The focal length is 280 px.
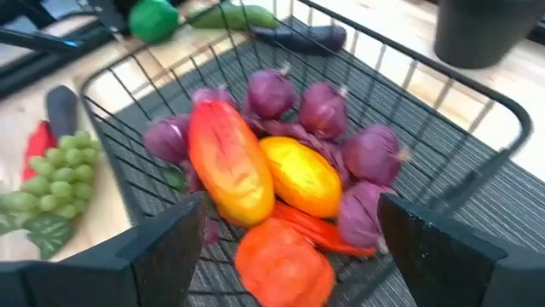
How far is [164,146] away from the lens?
255mm

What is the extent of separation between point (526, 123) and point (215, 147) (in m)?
0.204

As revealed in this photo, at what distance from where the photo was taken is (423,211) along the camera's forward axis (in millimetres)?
86

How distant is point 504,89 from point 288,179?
0.294m

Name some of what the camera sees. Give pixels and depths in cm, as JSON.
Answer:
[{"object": "yellow fruit", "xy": [303, 174], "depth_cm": 23.6}, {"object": "red-yellow pepper", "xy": [226, 166], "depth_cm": 21.6}]

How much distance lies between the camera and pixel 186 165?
0.883ft

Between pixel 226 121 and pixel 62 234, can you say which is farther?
pixel 62 234

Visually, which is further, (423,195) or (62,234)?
(62,234)

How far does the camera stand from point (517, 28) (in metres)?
0.286

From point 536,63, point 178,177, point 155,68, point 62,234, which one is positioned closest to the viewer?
point 178,177

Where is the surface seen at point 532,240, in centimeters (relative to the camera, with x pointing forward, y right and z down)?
(23.5, 22.5, 7.3)

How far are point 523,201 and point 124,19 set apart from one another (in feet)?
2.108

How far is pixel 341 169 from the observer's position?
23.7 cm

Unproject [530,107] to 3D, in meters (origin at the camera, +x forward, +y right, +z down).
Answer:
(0.306, 0.290, -0.053)

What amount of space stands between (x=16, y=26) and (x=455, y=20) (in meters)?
0.887

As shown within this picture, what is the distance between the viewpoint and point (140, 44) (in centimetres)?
50.7

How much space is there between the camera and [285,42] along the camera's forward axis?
411mm

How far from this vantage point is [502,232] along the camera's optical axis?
24.2 centimetres
